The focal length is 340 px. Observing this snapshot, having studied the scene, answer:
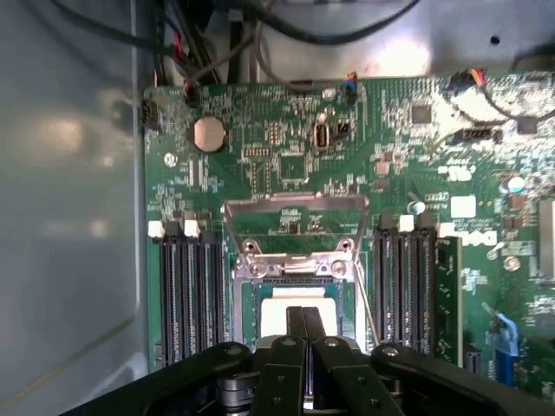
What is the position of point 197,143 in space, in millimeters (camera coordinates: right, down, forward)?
(-47, -40, 199)

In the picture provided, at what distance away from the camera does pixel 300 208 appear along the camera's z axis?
0.658 ft

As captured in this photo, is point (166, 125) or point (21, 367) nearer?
point (21, 367)

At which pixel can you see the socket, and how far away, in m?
[247,299], 0.200 m

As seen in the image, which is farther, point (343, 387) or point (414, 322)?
point (414, 322)

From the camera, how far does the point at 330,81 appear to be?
0.648 feet

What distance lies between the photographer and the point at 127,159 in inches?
7.54

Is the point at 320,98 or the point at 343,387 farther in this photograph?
the point at 320,98

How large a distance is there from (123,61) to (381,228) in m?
0.168

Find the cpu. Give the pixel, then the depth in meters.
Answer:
(270, 314), 0.195 meters

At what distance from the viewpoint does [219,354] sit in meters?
0.098

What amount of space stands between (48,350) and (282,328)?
0.112 m

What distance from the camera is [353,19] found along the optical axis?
0.692 feet

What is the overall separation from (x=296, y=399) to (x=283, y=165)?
0.472 feet

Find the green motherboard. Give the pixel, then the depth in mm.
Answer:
(286,156), 201 mm

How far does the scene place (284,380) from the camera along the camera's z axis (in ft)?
0.275

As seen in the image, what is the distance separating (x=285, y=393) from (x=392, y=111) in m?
0.168

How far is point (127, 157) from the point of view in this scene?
0.191m

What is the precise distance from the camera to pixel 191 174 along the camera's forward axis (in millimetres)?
205

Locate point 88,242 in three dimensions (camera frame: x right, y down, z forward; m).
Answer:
(-0.087, 0.014, 0.156)
